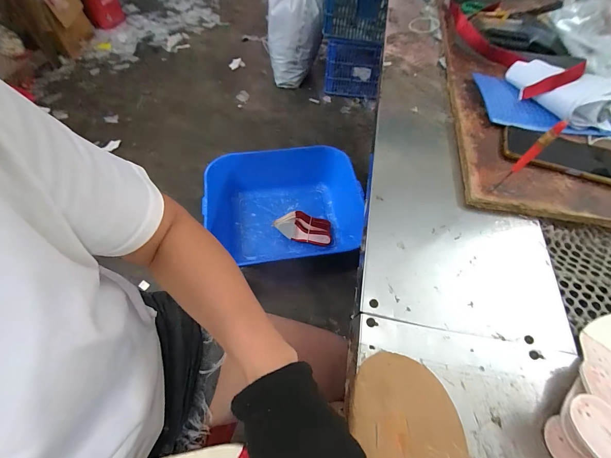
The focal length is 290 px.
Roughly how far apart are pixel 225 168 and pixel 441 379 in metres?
1.124

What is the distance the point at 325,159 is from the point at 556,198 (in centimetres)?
92.3

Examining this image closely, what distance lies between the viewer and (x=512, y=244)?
381mm

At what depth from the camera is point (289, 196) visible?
51.85 inches

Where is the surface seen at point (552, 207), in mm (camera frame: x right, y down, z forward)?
(339, -30, 396)

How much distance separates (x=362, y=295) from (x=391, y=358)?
74mm

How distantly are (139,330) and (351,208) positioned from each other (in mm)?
1010

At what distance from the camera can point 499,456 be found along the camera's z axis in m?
0.261

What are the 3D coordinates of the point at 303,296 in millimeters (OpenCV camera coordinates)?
(-9, 259, 1111)

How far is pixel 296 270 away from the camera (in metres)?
1.137

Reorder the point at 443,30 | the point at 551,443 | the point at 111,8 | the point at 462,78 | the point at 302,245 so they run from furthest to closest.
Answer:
the point at 111,8, the point at 302,245, the point at 443,30, the point at 462,78, the point at 551,443

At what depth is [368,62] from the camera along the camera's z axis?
1555 millimetres

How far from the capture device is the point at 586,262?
390 millimetres

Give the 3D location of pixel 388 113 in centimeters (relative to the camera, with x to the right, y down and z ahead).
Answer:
(15.2, -21.2, 53.1)

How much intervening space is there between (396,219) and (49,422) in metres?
0.386

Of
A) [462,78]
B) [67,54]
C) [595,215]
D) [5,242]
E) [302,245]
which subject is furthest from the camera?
[67,54]

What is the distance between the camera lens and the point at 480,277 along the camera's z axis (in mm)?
357

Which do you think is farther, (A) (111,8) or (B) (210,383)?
(A) (111,8)

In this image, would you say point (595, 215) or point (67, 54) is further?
point (67, 54)

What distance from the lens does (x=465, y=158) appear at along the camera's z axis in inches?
17.44

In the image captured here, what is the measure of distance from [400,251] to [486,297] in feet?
0.362

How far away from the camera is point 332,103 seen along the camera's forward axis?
165.7 centimetres

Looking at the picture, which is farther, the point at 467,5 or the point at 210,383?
the point at 467,5
